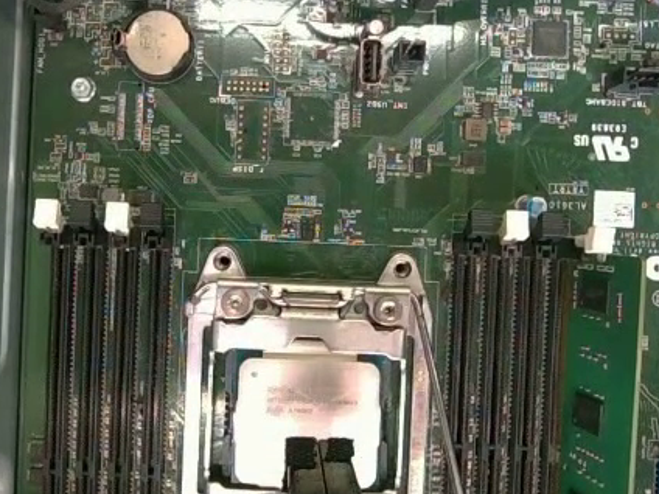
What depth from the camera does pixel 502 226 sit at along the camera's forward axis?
0.598 ft

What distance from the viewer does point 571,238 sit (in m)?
0.190

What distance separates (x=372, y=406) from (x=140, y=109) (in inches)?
4.56

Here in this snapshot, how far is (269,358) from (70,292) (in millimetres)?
65

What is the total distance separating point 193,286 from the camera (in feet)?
0.624

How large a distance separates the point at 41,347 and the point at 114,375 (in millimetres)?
25

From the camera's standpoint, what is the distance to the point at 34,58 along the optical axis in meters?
0.186

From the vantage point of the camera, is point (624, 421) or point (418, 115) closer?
point (624, 421)

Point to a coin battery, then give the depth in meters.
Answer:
(157, 45), 0.182 meters

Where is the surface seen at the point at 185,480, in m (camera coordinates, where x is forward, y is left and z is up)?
(0.191, 0.045, -0.073)

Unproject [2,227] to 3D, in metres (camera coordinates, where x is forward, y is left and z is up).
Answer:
(0.177, 0.098, 0.006)

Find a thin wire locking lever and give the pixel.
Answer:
(439, 404)

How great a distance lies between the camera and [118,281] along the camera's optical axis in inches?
7.33

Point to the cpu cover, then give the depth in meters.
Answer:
[201, 409], 0.190 meters

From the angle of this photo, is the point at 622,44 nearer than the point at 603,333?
No

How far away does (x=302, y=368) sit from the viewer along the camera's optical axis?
186 mm

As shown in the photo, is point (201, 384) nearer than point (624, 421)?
No

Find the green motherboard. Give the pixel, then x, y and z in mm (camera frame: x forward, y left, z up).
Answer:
(302,143), at (192, 9, 32)

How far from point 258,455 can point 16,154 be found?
0.118 meters

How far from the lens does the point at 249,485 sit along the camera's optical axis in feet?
0.610

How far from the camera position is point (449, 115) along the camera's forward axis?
7.70 inches
